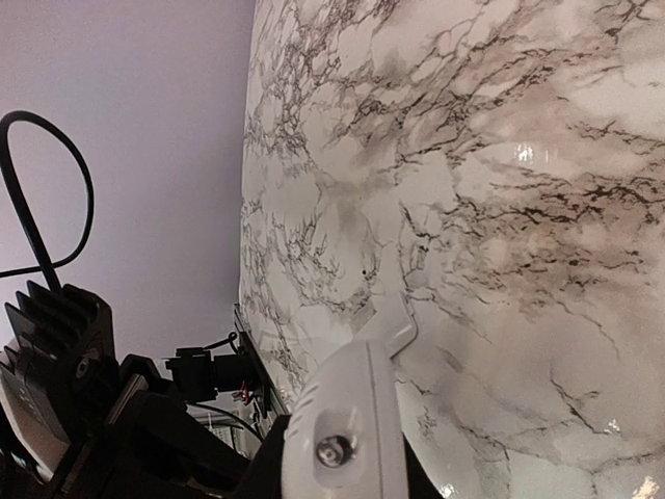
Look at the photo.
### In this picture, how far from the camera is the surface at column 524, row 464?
~0.104 meters.

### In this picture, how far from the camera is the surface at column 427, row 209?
~0.165 meters.

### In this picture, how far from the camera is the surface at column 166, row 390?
~0.172 meters.

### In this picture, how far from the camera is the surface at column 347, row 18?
~0.235 meters.

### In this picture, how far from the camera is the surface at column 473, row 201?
~0.137 meters.

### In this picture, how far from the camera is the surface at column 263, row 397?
~0.481 meters.

